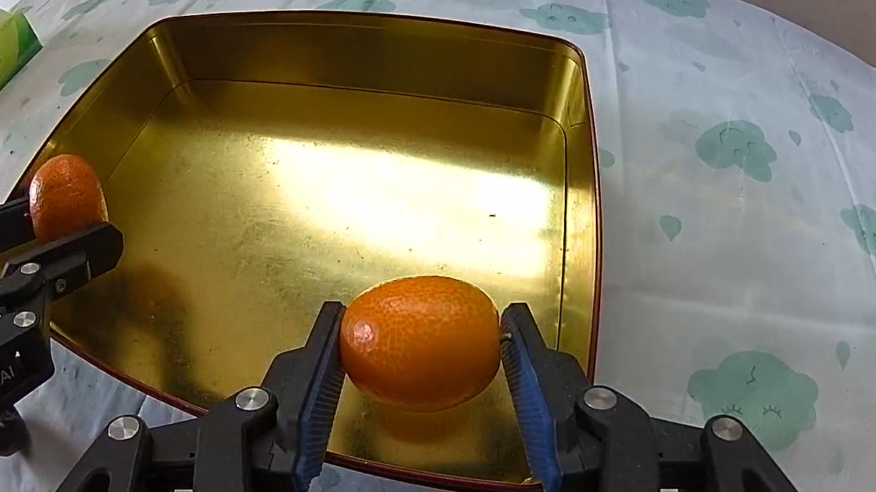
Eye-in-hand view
Edge to edge, the orange at 417,341 spans 37 millimetres.
Of the gold tray at 280,162 and the orange at 417,341, the more distant from the viewpoint is the gold tray.
A straight line from the orange at 417,341 to the gold tray at 280,162 would be 141 millimetres long.
